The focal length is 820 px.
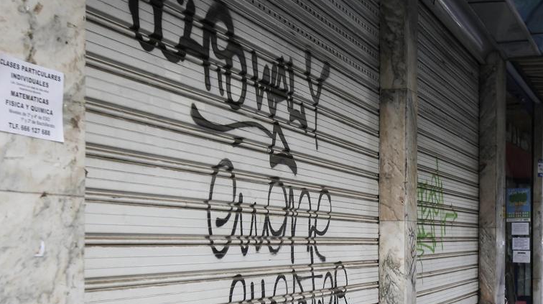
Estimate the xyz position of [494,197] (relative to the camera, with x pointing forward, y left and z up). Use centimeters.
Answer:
(842, -232, -47)

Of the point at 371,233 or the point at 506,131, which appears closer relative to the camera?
the point at 371,233

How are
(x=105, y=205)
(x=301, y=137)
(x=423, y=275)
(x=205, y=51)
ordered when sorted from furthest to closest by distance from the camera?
(x=423, y=275) > (x=301, y=137) > (x=205, y=51) > (x=105, y=205)

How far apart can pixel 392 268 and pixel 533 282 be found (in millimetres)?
7411

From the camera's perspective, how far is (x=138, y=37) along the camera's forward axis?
304 centimetres

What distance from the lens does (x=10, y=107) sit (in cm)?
216

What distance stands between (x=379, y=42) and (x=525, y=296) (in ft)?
27.5

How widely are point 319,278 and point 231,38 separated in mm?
1525

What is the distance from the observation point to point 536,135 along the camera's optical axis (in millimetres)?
12060

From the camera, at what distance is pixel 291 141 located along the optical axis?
4275 mm

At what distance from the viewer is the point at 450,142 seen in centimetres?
738

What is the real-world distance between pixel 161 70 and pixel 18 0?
3.24 ft

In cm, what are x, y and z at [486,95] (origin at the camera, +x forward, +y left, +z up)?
(860, -227, 59)

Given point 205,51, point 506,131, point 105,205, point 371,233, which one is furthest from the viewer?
point 506,131

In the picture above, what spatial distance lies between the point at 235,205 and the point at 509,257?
399 inches

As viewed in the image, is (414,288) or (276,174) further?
(414,288)

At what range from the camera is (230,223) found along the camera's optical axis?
3.62m

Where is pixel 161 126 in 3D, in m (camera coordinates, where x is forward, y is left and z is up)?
(3.16, 0.42, 0.10)

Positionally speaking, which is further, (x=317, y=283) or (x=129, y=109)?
(x=317, y=283)

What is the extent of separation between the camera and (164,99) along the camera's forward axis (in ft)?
10.4

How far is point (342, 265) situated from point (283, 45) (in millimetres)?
1409

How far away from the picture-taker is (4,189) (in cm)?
213

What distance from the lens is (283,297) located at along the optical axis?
4107 mm
